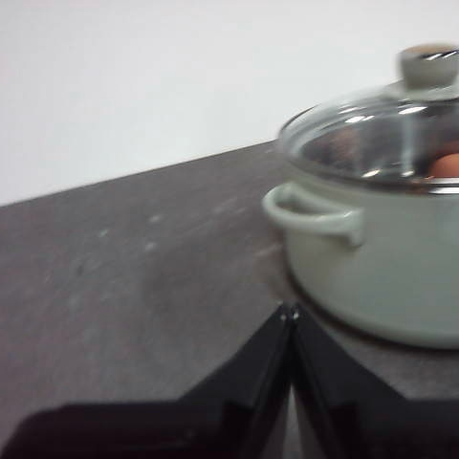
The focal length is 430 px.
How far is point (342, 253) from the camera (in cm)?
28.5
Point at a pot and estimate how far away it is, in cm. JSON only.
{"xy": [453, 260], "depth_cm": 25.3}
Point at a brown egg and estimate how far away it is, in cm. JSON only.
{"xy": [458, 164], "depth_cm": 39.2}
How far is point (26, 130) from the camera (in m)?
0.644
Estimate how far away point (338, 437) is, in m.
0.068
